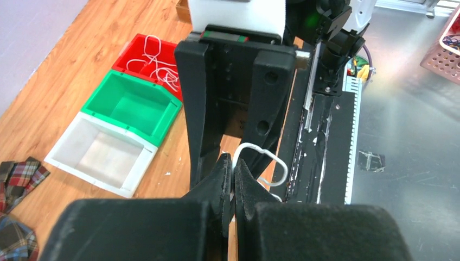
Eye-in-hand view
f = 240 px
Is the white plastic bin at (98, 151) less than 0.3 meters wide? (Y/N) Y
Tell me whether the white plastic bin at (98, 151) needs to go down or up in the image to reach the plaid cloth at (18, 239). down
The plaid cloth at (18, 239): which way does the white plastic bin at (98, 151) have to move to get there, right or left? left
